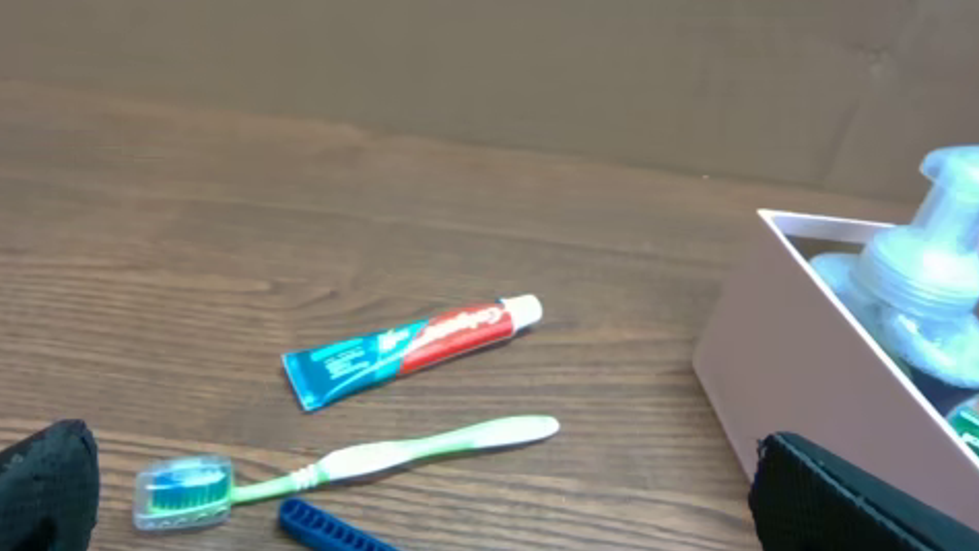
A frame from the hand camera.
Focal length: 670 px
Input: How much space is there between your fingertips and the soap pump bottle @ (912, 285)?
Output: about 25.7 centimetres
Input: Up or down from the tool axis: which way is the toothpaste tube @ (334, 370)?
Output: down
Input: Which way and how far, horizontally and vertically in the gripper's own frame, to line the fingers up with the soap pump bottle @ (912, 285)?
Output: right 19.3 centimetres / down 6.9 centimetres
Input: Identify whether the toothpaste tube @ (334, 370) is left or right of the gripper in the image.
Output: left
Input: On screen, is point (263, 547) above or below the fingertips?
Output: below
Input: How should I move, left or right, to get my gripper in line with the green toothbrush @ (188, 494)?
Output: left
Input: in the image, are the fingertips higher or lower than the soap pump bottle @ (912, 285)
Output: lower
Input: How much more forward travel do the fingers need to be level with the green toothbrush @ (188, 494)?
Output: about 10.9 centimetres
